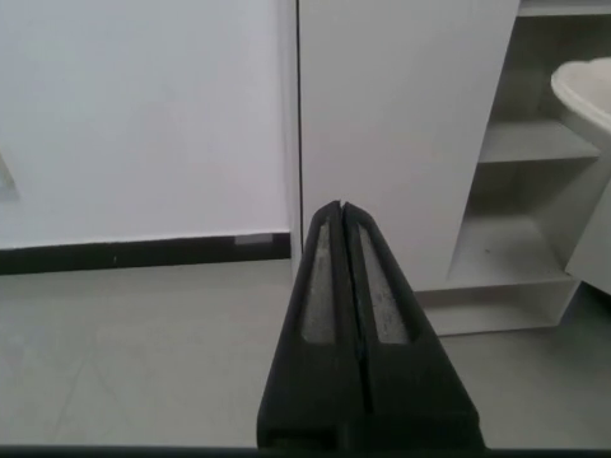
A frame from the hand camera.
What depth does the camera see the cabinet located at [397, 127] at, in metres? Looks like 0.585 m.
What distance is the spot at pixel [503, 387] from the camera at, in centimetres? Close to 79.4 cm.
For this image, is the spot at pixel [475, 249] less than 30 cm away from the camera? Nope
